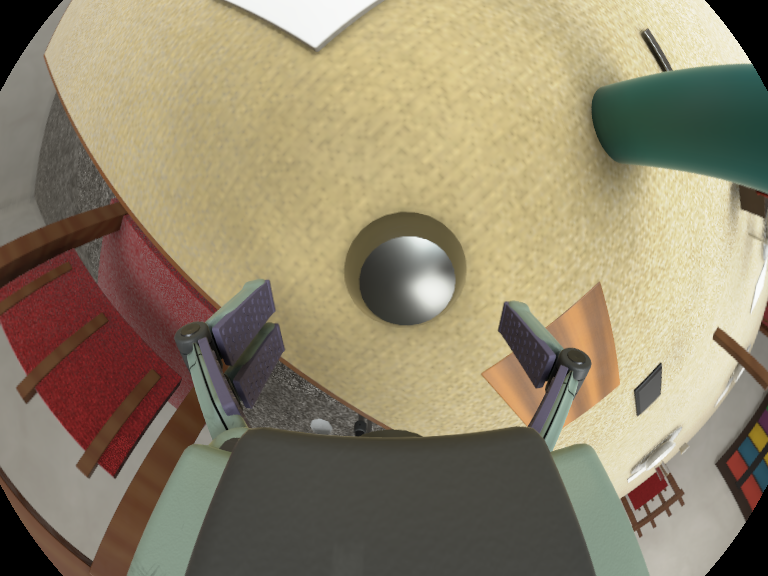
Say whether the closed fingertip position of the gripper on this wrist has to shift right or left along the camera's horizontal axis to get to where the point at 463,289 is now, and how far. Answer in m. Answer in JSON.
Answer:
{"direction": "right", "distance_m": 0.054}

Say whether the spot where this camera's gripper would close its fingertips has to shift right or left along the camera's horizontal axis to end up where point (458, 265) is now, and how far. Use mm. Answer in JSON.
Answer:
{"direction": "right", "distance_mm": 44}

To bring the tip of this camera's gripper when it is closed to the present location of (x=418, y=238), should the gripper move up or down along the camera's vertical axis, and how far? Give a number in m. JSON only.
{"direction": "up", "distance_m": 0.044}

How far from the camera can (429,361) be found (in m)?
0.21

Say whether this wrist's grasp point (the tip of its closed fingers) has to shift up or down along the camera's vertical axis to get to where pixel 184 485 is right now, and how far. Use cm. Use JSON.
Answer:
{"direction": "down", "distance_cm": 1.9}

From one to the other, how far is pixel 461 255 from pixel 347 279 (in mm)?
77

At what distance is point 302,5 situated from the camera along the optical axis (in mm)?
91

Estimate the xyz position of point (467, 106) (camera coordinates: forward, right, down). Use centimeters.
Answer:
(12.9, 5.2, -11.4)

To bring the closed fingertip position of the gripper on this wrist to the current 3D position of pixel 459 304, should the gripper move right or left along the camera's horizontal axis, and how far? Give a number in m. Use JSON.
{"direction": "right", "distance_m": 0.053}

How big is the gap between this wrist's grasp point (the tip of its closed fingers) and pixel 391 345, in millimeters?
76

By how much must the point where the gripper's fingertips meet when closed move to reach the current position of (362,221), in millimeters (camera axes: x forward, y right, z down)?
(31, -16, -58)

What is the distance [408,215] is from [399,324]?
0.07 meters

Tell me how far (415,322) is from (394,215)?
7.0 cm

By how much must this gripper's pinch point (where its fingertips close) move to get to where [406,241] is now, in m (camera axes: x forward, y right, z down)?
(0.016, 0.010, -0.042)

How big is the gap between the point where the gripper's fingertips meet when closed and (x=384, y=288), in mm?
29

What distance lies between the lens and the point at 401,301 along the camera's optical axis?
0.524 feet

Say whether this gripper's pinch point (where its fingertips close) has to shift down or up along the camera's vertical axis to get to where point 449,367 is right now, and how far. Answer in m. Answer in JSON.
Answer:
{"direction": "down", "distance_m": 0.053}

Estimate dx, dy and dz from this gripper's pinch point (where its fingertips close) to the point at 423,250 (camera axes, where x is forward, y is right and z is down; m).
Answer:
(0.017, 0.020, -0.037)

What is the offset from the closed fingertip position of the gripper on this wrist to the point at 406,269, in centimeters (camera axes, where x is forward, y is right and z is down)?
(1.9, 1.0, -2.6)

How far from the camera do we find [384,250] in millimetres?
150
